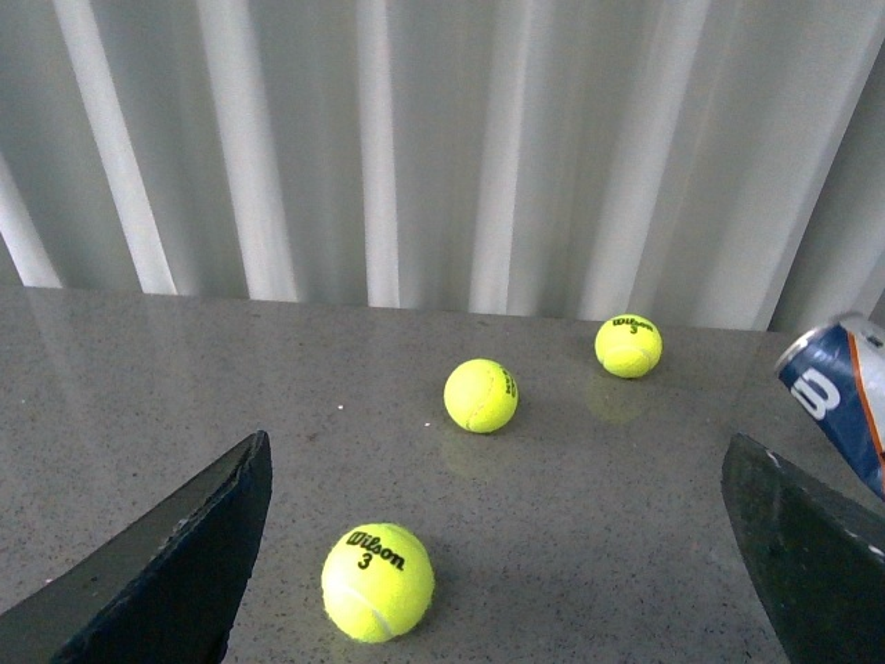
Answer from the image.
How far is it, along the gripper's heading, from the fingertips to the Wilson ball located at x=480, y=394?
Estimated 31.4 centimetres.
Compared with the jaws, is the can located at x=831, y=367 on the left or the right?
My answer: right.
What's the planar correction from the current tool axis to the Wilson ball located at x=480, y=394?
Go 2.5 centimetres right and 21.2 centimetres down.
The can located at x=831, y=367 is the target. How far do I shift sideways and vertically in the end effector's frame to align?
Go 25.5 centimetres right and 13.2 centimetres down.
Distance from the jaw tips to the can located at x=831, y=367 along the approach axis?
About 23.3 centimetres, forward only.
